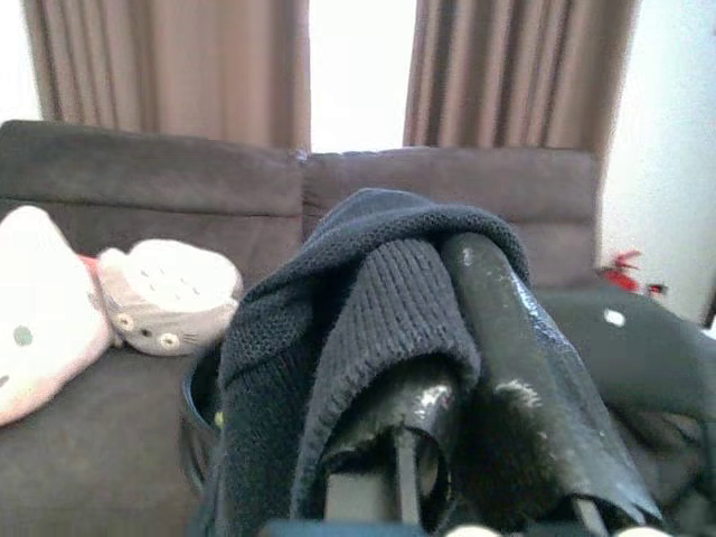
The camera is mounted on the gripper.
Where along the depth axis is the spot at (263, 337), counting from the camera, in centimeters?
about 8.0 cm
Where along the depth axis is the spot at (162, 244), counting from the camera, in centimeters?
about 97.4 cm
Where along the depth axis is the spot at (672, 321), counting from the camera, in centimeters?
about 70.0 cm
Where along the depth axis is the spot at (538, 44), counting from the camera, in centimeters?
about 130.7 cm
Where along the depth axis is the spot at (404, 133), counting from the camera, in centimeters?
about 140.6 cm
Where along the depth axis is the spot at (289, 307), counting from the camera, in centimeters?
about 8.0 cm
